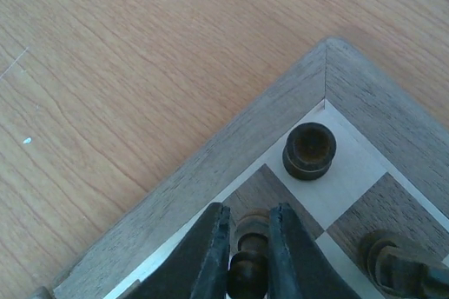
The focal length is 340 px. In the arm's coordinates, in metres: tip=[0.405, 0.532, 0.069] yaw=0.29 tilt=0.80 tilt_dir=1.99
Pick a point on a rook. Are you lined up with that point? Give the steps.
Rook: at (309, 150)
Where the gripper would land if it went straight down: (255, 216)
Error right in the picture ~ 0.017 m
Error up in the picture ~ 0.018 m
Picture right, in the arm's axes = (cos(yaw), sin(yaw)) = (cos(0.29), sin(0.29)) = (0.958, 0.286)
Picture up, in the arm's axes = (-sin(yaw), cos(yaw)) = (-0.286, 0.958)
Move = error right * picture right + error up * picture up = 0.017 * (0.958, 0.286) + 0.018 * (-0.286, 0.958) = (0.011, 0.022) m
Target = tip + move = (0.405, 0.532) + (0.011, 0.022) = (0.416, 0.554) m
Length of the move = sqrt(0.011**2 + 0.022**2) = 0.025 m
Lined up (within 0.02 m)? 0.025 >= 0.02, so no
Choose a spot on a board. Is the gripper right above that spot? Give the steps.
Board: at (387, 111)
Where the gripper would land if it went straight down: (255, 216)
Error right in the picture ~ 0.046 m
Error up in the picture ~ 0.035 m
Picture right, in the arm's axes = (cos(yaw), sin(yaw)) = (cos(0.29), sin(0.29)) = (0.958, 0.286)
Picture up, in the arm's axes = (-sin(yaw), cos(yaw)) = (-0.286, 0.958)
Move = error right * picture right + error up * picture up = 0.046 * (0.958, 0.286) + 0.035 * (-0.286, 0.958) = (0.034, 0.047) m
Target = tip + move = (0.405, 0.532) + (0.034, 0.047) = (0.439, 0.579) m
Length of the move = sqrt(0.034**2 + 0.047**2) = 0.058 m
Lined up (within 0.02 m)? 0.058 >= 0.02, so no
